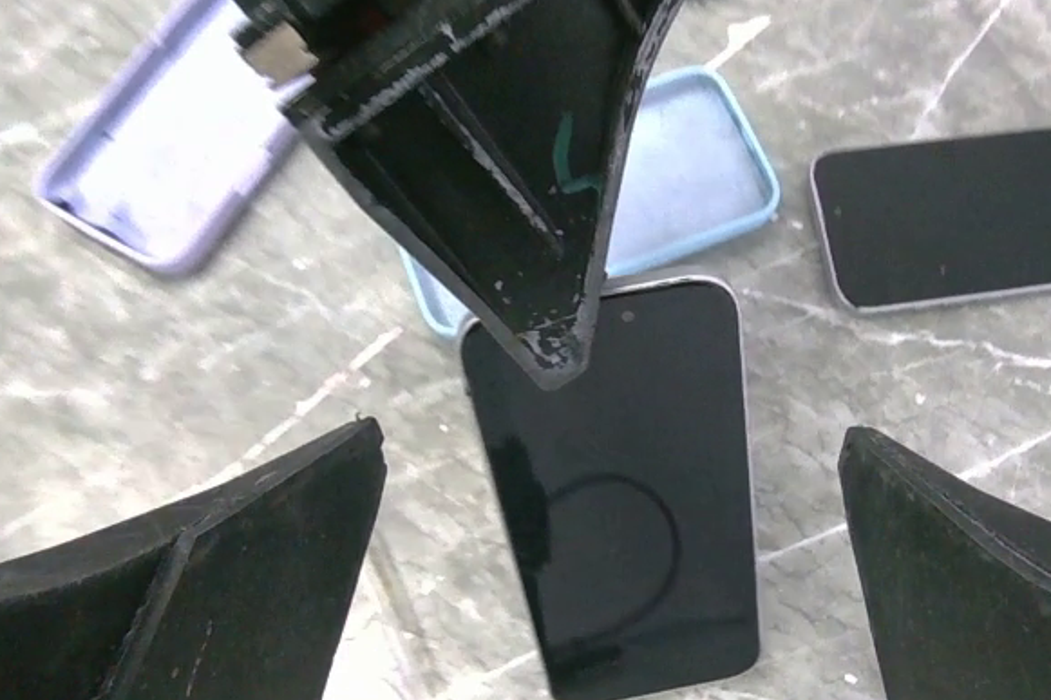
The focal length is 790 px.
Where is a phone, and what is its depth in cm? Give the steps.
Position in the image: (615, 451)
Endpoints: (503, 517), (749, 466)
Size in pixels = sqrt((749 - 503)^2 + (517 - 466)^2) = 251 px
Physical size ≈ 6.9 cm
Depth = focal length * physical size / size in pixels = 790 * 6.9 / 251 = 21.7 cm
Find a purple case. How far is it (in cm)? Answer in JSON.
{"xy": [163, 165], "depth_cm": 32.8}
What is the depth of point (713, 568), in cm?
23.5
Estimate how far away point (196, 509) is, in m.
0.098
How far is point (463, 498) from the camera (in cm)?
29.3
